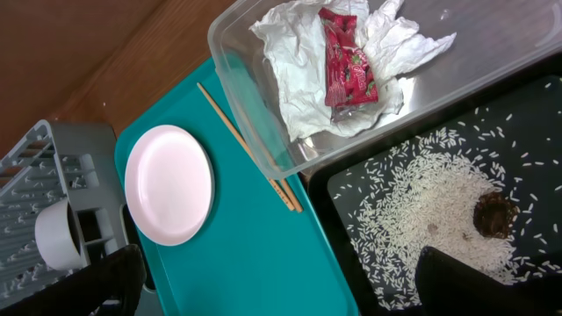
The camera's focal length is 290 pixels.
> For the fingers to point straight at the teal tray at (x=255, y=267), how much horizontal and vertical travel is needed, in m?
left: 0.034 metres; down: 0.229 metres
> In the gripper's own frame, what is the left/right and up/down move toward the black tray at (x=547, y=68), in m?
right: 0.241 metres; up: 0.037 metres
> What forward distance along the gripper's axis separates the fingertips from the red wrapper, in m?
0.228 metres
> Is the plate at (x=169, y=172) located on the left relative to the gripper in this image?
yes
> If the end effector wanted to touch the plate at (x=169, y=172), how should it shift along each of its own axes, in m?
left: 0.178 metres; down: 0.142 metres; forward: 0.332 metres
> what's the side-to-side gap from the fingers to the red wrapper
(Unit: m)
right: 0.072 metres
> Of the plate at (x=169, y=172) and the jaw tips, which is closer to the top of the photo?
the plate at (x=169, y=172)
